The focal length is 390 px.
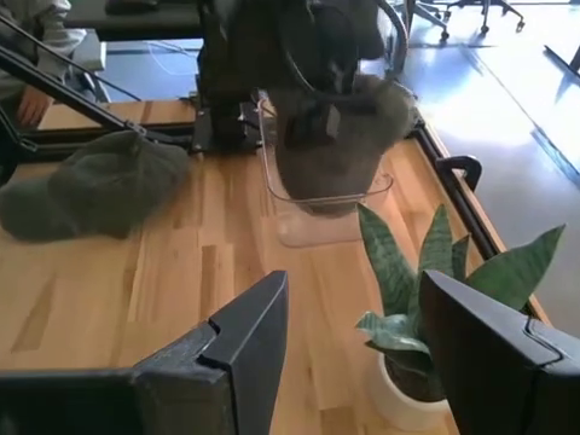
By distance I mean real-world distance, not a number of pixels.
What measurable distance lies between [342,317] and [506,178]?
1.90 meters

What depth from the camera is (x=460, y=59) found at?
9.820 feet

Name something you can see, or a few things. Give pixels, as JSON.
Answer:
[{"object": "clear container", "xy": [323, 203]}]

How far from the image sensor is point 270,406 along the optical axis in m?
0.09

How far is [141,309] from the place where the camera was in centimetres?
51.4

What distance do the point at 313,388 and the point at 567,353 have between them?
418mm

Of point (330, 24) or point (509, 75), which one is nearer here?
point (330, 24)

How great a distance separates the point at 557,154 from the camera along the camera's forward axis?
6.991 ft

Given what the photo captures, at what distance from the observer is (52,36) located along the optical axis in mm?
1297

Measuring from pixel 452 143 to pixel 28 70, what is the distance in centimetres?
211.7

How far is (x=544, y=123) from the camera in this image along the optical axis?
235.6 centimetres

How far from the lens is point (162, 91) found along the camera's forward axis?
2.43 metres

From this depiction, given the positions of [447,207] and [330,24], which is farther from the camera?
[447,207]

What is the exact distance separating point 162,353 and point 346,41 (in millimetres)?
309

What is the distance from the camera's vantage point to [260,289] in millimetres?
90

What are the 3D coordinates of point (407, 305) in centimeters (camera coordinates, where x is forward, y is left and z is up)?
(33.4, -10.4, -7.7)

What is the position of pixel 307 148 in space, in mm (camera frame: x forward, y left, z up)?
(365, -17, 65)

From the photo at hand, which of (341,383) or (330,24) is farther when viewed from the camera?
(341,383)
